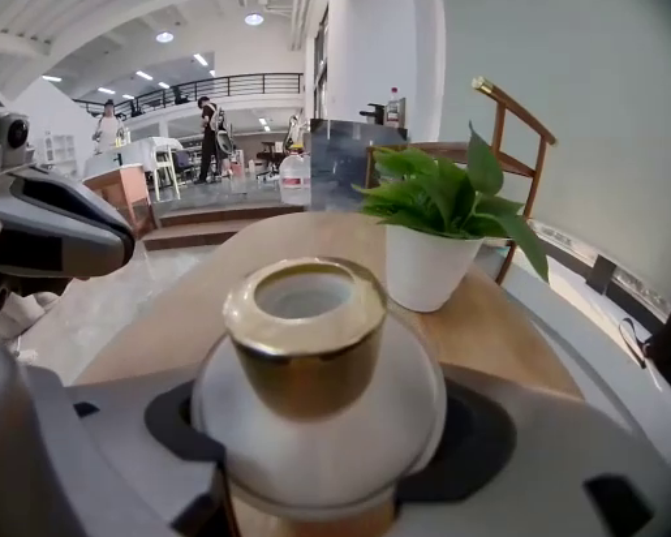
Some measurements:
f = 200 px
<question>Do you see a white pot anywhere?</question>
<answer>yes</answer>
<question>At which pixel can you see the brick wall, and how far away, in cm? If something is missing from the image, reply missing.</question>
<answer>missing</answer>
